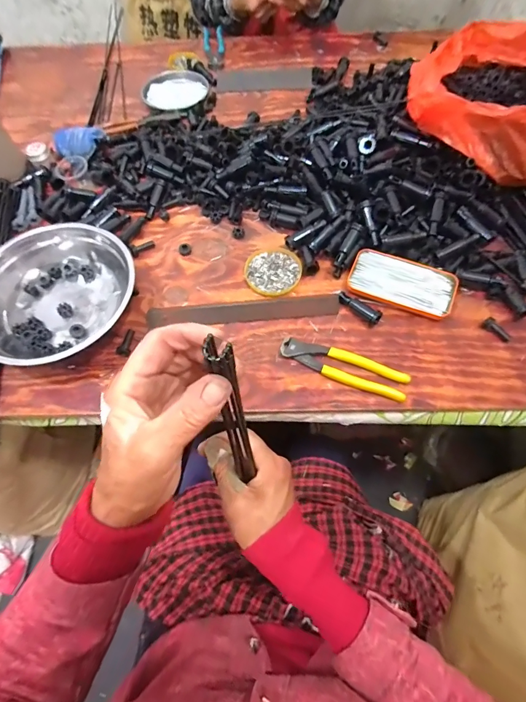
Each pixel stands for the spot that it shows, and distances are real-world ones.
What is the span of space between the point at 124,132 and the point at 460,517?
1088 mm

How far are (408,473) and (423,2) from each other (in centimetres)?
180.9

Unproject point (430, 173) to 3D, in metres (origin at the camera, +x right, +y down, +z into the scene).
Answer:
(0.265, -0.281, 0.608)

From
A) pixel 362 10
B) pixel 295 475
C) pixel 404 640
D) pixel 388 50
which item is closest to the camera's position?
pixel 404 640

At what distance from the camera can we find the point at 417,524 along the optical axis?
1086mm

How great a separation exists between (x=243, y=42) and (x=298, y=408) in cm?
92.4

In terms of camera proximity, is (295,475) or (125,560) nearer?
(125,560)

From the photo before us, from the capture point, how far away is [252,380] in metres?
0.505

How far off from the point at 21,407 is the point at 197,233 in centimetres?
36.0

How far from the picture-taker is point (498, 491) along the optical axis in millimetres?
752

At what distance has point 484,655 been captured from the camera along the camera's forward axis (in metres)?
0.773

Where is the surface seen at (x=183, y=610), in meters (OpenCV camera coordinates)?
(-0.103, 0.336, 0.499)

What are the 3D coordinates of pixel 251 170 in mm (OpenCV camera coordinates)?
(-19, -290, 618)

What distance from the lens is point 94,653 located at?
0.303 m

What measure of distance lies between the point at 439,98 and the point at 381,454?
3.074 feet

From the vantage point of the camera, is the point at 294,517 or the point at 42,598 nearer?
the point at 42,598

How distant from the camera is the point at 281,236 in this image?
2.028 feet

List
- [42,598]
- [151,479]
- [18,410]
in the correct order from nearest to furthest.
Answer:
[151,479] < [42,598] < [18,410]

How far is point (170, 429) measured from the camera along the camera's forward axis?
227 mm

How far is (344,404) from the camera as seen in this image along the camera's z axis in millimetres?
489

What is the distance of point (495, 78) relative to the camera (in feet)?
2.159

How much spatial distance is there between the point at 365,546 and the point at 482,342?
1.042 feet
